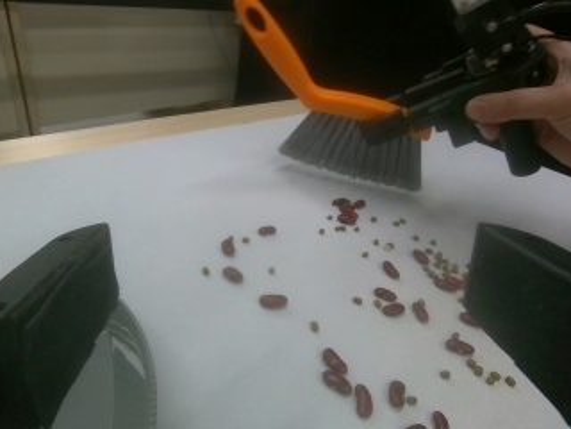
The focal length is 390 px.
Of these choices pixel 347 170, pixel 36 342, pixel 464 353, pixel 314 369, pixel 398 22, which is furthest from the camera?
pixel 398 22

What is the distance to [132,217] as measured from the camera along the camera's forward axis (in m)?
0.296

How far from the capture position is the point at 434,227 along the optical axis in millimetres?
361

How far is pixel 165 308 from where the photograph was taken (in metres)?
0.228

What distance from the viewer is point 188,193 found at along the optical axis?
338mm

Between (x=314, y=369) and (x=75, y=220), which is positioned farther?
(x=75, y=220)

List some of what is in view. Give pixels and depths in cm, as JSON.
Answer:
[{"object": "grey dustpan", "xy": [113, 383], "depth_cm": 17.2}, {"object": "orange-handled brush", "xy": [354, 151], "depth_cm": 40.7}]

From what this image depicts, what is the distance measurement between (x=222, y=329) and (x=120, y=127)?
0.354 meters

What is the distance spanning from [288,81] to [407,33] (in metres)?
0.863

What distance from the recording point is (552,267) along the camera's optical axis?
75mm

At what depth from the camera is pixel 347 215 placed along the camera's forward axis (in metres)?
0.349

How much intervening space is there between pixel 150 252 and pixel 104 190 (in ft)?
0.310

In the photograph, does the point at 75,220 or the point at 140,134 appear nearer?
the point at 75,220

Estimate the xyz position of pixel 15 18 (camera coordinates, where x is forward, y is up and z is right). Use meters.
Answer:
(1.106, 0.599, -0.827)

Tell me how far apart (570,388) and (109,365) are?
176 millimetres

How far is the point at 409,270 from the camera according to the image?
0.988ft

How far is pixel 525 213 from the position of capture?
41.6 cm

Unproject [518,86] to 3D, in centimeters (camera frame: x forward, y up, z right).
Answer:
(28.8, 9.0, 16.4)
